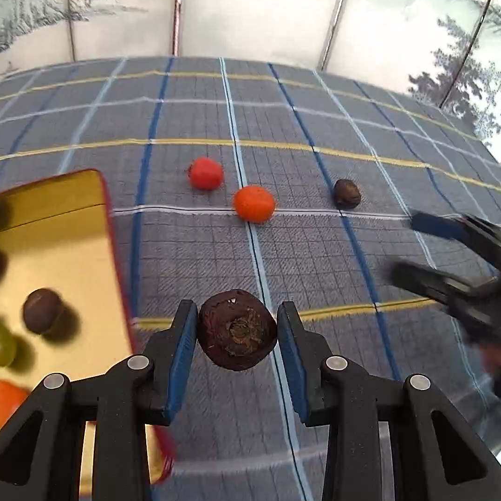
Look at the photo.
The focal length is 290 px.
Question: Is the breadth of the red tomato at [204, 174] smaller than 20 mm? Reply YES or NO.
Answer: NO

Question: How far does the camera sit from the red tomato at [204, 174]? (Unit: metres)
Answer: about 0.269 m

